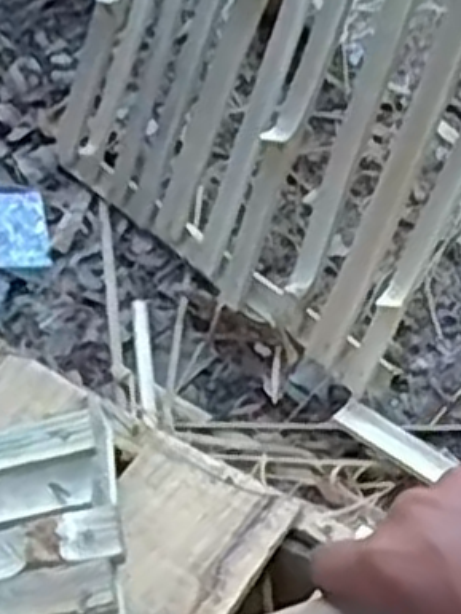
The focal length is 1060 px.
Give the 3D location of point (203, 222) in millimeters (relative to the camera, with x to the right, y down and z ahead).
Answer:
(-25, -80, 1065)

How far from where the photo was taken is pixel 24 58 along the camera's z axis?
1.278m

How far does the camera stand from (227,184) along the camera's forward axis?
1.054 meters

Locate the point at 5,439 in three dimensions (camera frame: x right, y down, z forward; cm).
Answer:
(-11.1, 6.7, 53.2)

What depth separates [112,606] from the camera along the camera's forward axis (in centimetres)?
47.2

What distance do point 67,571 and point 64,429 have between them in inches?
3.02

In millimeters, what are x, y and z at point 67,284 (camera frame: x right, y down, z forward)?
(-161, -19, 1090)

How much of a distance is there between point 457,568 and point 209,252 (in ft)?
2.366

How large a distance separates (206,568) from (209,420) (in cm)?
46.2

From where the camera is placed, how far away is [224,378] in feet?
3.264

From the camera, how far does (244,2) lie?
3.246 feet

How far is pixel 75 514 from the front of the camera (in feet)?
1.640

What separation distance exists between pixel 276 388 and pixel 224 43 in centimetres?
32.1

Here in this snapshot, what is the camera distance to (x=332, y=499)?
0.898m

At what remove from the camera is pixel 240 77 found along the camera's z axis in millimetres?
1024

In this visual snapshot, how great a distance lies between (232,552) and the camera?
515 millimetres
